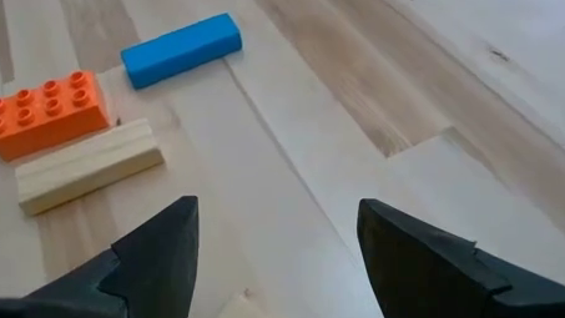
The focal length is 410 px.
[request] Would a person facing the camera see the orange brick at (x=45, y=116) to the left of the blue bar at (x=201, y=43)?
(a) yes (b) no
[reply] (b) no
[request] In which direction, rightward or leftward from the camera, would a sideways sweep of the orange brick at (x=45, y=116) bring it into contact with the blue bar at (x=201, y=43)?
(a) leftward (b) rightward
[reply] (b) rightward
